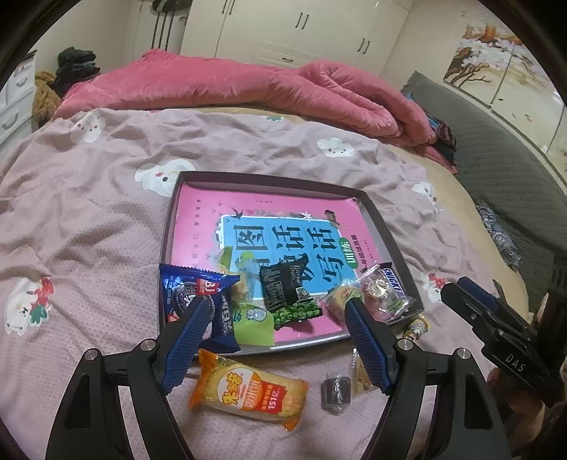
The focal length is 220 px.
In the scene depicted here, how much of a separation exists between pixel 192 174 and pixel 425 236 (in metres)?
0.43

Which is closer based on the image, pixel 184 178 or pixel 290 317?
pixel 290 317

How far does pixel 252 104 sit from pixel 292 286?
618 mm

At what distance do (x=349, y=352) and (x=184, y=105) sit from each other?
2.116 ft

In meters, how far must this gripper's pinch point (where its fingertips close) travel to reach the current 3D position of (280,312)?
0.08

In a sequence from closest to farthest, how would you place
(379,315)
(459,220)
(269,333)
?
1. (269,333)
2. (379,315)
3. (459,220)

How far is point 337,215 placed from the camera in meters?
0.33

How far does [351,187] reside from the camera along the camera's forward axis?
1.246 ft

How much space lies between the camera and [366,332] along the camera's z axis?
0.280ft

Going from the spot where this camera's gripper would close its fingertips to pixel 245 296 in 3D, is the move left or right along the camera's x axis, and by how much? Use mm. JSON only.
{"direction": "left", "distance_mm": 31}

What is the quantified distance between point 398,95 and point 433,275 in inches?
33.51

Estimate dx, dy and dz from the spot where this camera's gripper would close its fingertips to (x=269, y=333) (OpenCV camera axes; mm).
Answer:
(-8, 48, 55)

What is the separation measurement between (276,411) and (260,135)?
445mm

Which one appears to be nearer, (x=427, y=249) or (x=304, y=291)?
(x=304, y=291)

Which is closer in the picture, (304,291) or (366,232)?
(304,291)

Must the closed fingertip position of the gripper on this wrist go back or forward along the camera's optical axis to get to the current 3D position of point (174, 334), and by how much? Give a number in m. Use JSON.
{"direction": "back", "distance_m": 0.052}

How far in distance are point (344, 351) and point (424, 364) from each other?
0.16m

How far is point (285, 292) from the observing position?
0.20 m

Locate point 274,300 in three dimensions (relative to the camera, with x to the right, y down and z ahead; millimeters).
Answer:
(-5, 55, 203)

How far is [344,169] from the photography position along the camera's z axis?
392 millimetres

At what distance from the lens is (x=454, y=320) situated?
260 millimetres

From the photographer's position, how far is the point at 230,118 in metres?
0.40

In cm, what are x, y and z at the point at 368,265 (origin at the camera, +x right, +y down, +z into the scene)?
(12.5, 3.3, 28.8)

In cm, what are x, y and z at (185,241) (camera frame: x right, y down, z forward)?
(-10.5, -0.1, 23.0)

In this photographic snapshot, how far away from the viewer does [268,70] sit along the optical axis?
1.822ft

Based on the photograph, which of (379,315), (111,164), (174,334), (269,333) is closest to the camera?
(174,334)

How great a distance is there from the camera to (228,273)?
0.641 ft
